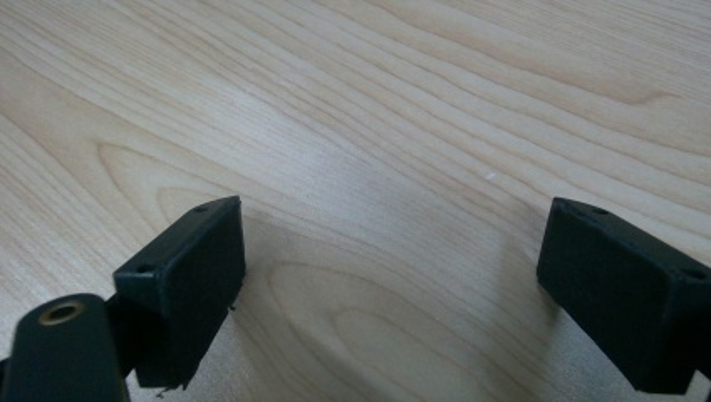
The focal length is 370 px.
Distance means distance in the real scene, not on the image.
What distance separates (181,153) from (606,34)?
6.68 inches

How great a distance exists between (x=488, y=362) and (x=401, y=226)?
4.2 centimetres

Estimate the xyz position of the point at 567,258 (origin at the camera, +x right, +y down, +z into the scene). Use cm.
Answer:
(4.7, 1.3, 8.0)

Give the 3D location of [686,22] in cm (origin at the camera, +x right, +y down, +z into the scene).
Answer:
(13.7, -7.4, 14.9)

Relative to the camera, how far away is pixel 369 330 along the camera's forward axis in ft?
0.31

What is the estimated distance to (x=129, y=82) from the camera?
0.14 metres

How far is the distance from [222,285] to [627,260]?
7.9 cm

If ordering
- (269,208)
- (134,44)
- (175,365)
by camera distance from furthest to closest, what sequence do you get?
(134,44) > (269,208) > (175,365)

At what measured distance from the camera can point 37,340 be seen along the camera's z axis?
1.99 inches

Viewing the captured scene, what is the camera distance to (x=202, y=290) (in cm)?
7.0

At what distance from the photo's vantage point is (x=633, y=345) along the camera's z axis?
6.4 cm

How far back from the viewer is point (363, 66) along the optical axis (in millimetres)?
138

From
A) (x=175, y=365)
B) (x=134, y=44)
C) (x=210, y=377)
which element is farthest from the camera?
(x=134, y=44)

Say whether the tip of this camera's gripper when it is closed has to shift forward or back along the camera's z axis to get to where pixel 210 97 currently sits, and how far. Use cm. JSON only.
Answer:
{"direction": "forward", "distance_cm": 1.9}

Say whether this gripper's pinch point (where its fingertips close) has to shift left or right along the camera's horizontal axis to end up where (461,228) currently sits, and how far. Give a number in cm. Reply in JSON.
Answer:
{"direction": "right", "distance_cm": 2.3}

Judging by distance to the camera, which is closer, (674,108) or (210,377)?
(210,377)

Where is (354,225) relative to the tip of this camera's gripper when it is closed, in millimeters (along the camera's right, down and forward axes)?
(-9, -1, -4)

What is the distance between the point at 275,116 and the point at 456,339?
9.1cm

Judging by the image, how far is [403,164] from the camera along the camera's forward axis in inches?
4.64

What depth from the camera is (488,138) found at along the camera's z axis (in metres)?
0.12

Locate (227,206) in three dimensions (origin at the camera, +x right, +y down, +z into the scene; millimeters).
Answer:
(-29, 1, 82)

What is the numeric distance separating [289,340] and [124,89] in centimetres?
11.0

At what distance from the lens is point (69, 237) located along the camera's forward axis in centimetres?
10.7

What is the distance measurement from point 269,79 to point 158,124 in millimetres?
42

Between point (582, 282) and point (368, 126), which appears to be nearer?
point (582, 282)

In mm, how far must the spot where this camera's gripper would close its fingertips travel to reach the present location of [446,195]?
22

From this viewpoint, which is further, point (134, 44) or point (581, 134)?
point (134, 44)
